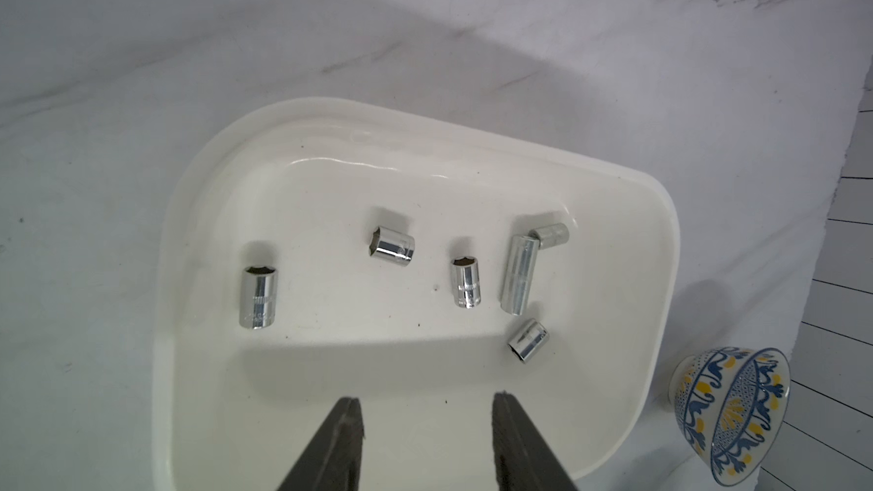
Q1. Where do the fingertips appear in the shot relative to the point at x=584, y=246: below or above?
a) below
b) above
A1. a

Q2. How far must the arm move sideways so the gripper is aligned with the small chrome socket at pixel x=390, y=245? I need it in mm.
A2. left 12mm

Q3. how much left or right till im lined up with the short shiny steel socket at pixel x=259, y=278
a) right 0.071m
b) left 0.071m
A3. b

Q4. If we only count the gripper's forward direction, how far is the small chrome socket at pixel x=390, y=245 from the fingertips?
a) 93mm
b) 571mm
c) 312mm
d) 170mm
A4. a

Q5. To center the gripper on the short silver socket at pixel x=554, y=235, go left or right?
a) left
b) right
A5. b

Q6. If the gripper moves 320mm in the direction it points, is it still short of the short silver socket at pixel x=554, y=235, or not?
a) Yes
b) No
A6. b

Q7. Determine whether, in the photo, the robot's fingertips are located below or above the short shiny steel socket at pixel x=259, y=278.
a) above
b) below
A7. b

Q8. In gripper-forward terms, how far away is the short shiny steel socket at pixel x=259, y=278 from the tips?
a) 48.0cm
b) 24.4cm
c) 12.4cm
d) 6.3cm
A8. d

